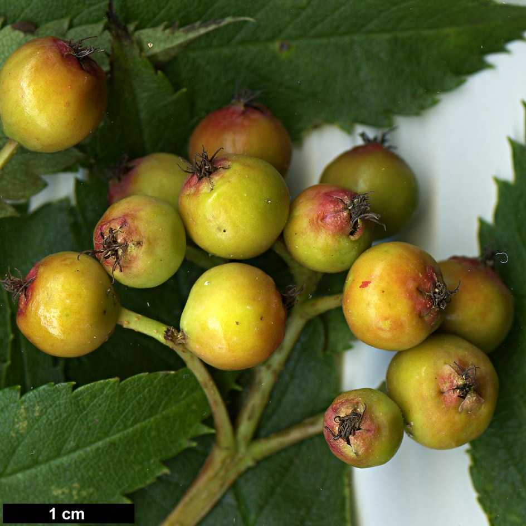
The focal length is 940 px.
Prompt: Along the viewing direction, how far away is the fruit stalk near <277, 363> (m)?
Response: 0.077

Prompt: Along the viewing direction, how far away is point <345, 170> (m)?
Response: 0.075

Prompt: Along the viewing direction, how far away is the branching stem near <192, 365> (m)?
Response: 0.071

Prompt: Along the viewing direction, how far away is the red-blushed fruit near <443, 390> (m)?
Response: 0.066

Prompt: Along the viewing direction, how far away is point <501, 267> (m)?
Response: 0.075

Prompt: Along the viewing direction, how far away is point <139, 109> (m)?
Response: 0.077

